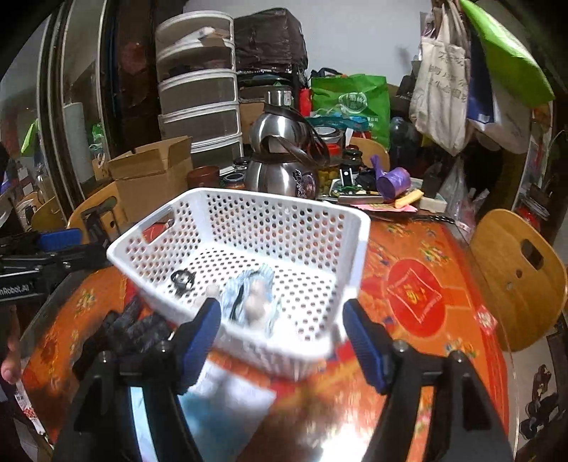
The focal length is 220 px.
Q1. Tell me which of the point at (352, 355) and the cardboard box is more distant from the lens.
A1. cardboard box

Q2. Give a pixel on a light blue cloth, and its distance along the optical axis in inches.
A2. (220, 395), 7.2 inches

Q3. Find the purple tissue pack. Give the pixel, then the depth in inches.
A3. no purple tissue pack visible

Q4. Which is the more faraway one, the point at (365, 167) or the point at (369, 369)?
A4. point at (365, 167)

